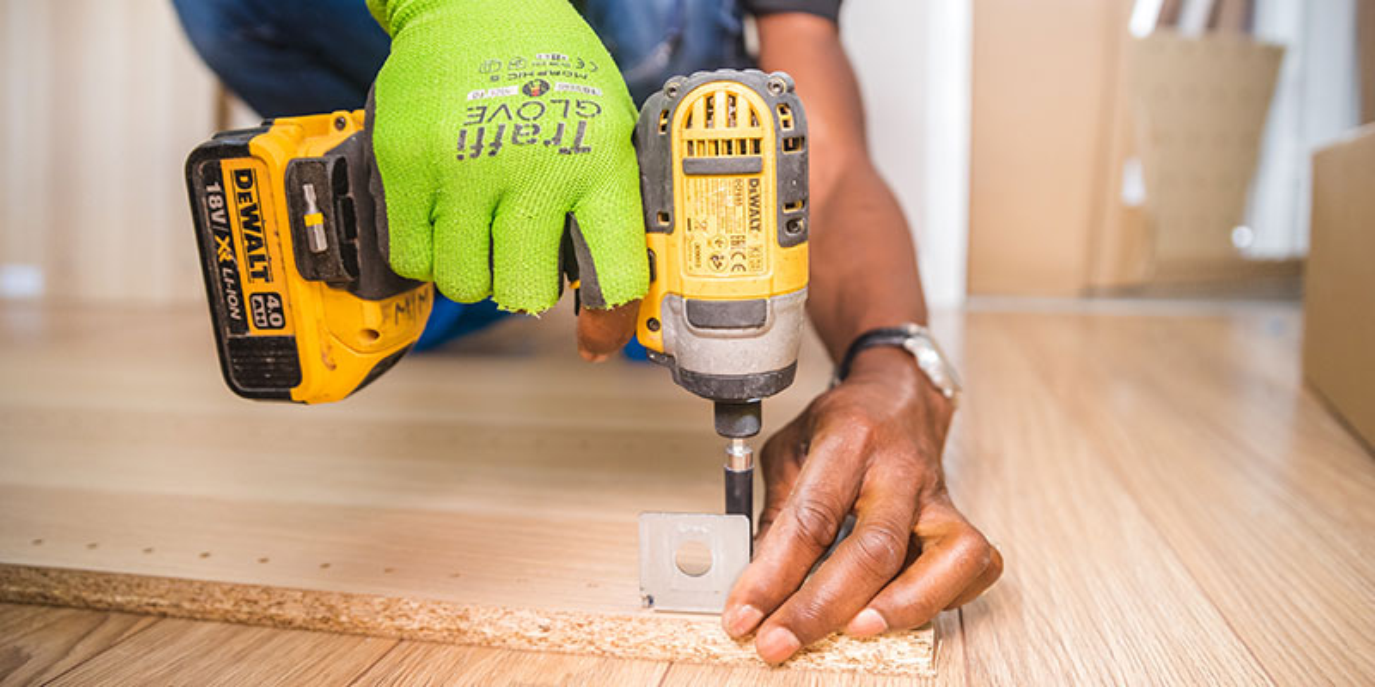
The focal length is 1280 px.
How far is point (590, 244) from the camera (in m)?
0.45
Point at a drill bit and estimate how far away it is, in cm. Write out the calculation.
Pixel: (739, 480)
Edges: (736, 437), (751, 548)
Span in the image = √((751 − 736)² + (548 − 437)²) = 112 px
True span ≈ 4.3 cm
Depth = focal length × true span ÷ span in the image = 1280 × 4.3 ÷ 112 = 49.1 cm
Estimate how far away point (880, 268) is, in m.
0.65
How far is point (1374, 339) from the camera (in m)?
0.68
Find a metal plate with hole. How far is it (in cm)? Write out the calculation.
Pixel: (691, 560)
Edges: (640, 584), (748, 533)
Span in the image = √((748 − 640)² + (584 − 533)²) = 119 px
True span ≈ 4.5 cm
Depth = focal length × true span ÷ span in the image = 1280 × 4.5 ÷ 119 = 48.4 cm
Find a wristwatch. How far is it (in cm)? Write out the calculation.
Pixel: (911, 346)
Edges: (851, 344), (958, 375)
Span in the image = √((958 − 851)² + (375 − 344)²) = 111 px
True span ≈ 5.1 cm
Depth = focal length × true span ÷ span in the image = 1280 × 5.1 ÷ 111 = 58.8 cm
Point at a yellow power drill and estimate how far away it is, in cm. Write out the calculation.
Pixel: (372, 313)
Edges: (201, 261), (805, 246)
Span in the image = √((805 − 201)² + (261 − 246)²) = 604 px
True span ≈ 22.4 cm
Depth = focal length × true span ÷ span in the image = 1280 × 22.4 ÷ 604 = 47.5 cm
